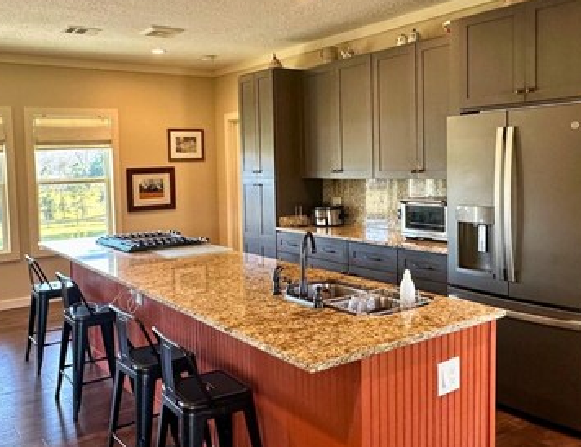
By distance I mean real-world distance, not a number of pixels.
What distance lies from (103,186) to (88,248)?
2465mm

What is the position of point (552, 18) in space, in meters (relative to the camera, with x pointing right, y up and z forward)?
(1.40, 1.10, 3.12)

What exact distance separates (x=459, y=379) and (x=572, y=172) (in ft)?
4.52

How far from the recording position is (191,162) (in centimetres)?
705

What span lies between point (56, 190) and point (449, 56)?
14.1 feet

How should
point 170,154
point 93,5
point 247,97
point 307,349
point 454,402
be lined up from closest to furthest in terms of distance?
point 307,349 < point 454,402 < point 93,5 < point 247,97 < point 170,154

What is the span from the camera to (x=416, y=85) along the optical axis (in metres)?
4.30

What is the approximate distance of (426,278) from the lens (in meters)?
4.03

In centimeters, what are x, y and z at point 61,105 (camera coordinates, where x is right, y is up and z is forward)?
(-247, 127, 606)

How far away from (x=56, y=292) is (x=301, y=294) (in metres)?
2.26

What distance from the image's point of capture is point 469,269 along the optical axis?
141 inches

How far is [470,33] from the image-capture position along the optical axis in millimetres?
3540

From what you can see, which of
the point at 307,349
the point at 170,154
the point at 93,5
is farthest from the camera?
the point at 170,154

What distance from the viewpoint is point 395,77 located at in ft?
14.7

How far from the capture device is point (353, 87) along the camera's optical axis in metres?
4.87

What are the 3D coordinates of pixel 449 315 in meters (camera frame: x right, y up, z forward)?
(0.59, -0.34, 2.21)

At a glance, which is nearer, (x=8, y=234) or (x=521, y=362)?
(x=521, y=362)

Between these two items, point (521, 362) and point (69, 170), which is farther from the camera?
point (69, 170)

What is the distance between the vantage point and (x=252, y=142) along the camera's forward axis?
18.9ft

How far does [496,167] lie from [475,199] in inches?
10.2

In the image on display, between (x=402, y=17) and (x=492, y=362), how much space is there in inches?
127

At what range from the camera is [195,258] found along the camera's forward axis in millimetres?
3638
